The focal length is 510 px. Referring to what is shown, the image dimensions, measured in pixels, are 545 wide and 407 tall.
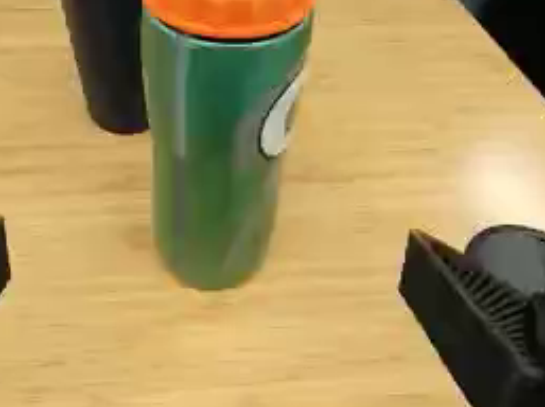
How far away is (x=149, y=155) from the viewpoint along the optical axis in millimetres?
375

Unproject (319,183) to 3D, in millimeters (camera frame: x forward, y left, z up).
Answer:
(382, -33, 16)

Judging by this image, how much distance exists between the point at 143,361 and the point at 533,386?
0.206m

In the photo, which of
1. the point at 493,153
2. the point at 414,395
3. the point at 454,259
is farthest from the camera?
the point at 493,153

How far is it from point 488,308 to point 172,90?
5.11 inches

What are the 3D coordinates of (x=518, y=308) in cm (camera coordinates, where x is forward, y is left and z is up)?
(15.1, -6.5, -2.7)

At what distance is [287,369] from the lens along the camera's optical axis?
295 millimetres

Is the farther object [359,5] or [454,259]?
[359,5]

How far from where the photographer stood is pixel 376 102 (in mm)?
447

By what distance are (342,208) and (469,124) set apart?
0.154m

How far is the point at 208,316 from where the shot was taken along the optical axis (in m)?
0.306

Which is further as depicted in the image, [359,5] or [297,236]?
[359,5]

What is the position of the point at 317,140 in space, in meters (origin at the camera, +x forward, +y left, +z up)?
(0.410, -0.035, 0.051)

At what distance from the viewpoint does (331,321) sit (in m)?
0.317

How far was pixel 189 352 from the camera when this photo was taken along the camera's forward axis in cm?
29.2

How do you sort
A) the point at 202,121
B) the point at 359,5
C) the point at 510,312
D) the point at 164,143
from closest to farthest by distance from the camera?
the point at 510,312, the point at 202,121, the point at 164,143, the point at 359,5

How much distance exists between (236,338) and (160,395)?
51 millimetres

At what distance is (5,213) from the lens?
1.073 feet

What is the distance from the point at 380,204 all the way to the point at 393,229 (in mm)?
22

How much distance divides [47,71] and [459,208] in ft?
1.157

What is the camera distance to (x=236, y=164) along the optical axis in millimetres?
227

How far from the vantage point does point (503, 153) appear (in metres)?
0.427

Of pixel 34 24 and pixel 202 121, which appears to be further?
pixel 34 24
